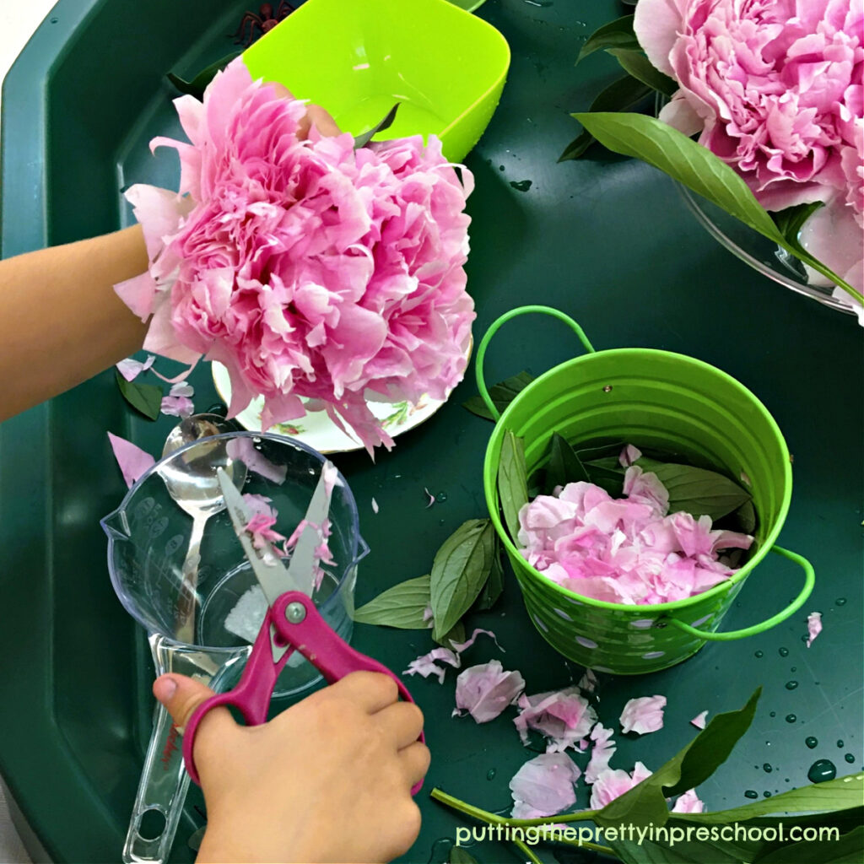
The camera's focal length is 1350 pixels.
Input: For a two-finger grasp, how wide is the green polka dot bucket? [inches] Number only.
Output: 5.1
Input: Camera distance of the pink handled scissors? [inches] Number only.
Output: 21.2
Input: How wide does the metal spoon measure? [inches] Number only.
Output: 1.3
